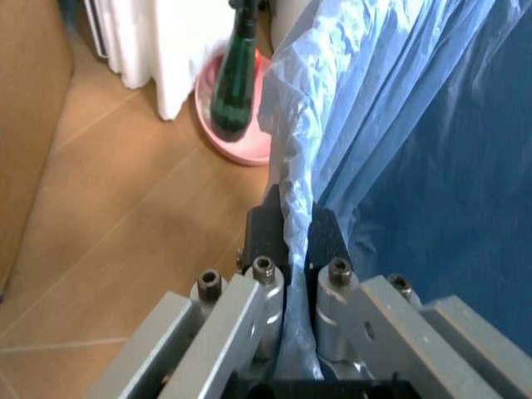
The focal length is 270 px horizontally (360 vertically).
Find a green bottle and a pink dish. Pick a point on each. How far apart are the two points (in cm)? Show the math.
Green bottle: pixel (231, 103), depth ≈ 45.7 cm
Pink dish: pixel (250, 151), depth ≈ 51.7 cm
Difference in the image plane ≈ 6.1 cm
Depth difference = 51.7 − 45.7 = 6.0 cm
Straight-line distance = √(difference in the image plane² + depth difference²) = √(6.1² + 6.0²) = 8.6 cm
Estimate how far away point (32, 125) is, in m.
0.374
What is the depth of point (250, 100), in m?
0.472
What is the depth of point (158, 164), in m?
0.461
